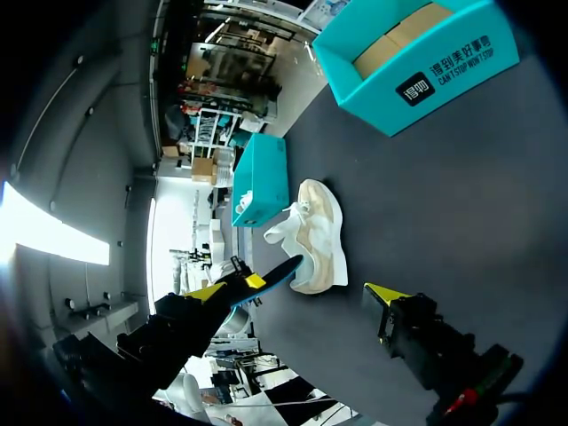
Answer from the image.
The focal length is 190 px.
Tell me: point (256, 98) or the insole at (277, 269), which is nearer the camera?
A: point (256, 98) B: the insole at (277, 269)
B
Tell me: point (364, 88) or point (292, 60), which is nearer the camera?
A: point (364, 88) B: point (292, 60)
A
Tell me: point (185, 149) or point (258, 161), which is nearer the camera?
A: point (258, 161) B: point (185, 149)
A
